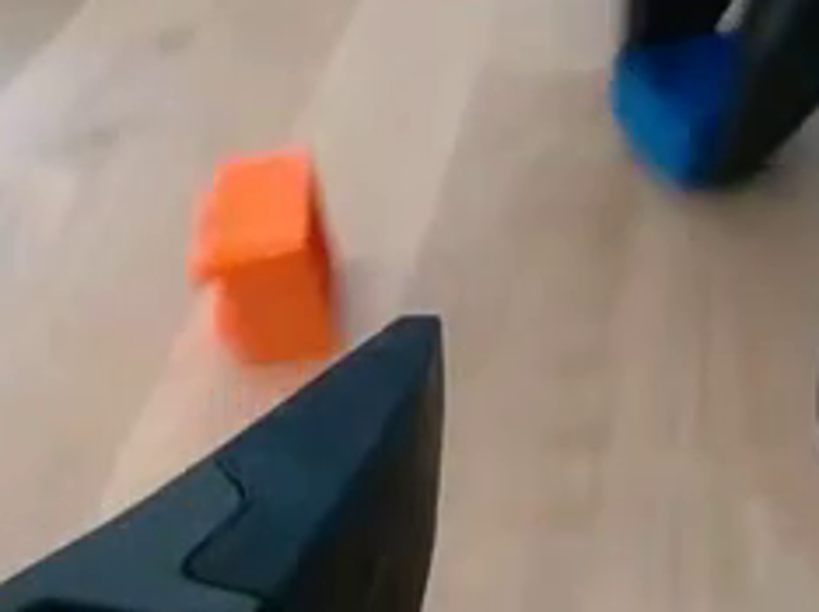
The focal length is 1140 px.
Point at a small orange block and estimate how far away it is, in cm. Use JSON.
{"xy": [260, 260], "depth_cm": 22.0}
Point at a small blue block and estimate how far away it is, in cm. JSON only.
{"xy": [673, 78], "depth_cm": 27.1}
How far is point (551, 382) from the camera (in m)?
0.226
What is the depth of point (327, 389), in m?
0.088
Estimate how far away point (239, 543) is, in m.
0.065
